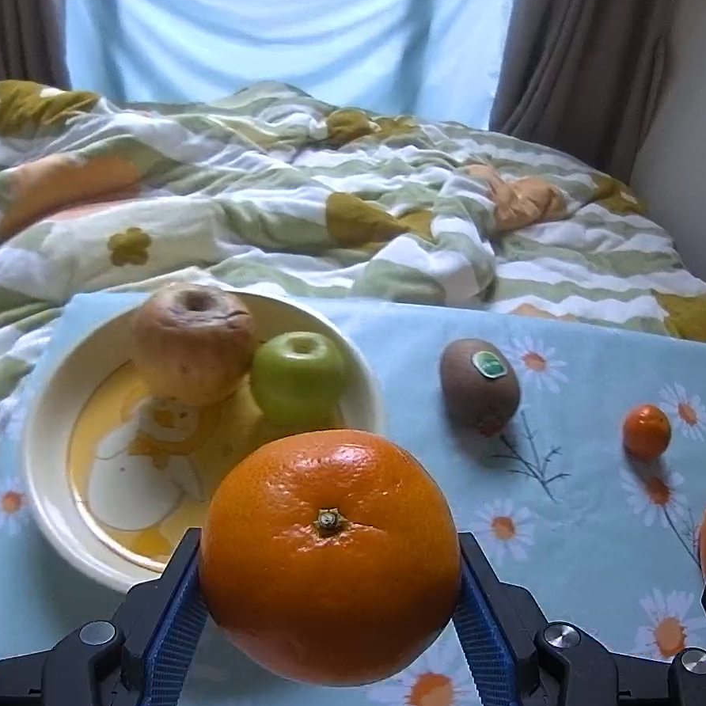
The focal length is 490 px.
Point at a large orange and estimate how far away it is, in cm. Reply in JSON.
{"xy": [328, 561], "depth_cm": 8.3}
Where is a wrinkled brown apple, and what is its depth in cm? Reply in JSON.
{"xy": [191, 332], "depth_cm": 23.4}
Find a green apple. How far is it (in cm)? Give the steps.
Position in the image: (297, 368)
Endpoints: (249, 379), (347, 379)
Size in pixels = 347 - 249 = 98 px
Physical size: about 5.0 cm
Depth = focal length * physical size / size in pixels = 490 * 5.0 / 98 = 25.0 cm
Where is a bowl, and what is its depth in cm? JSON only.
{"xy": [121, 468], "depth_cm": 25.2}
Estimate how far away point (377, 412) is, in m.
0.252
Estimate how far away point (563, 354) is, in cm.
34.3
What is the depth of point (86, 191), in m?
0.680
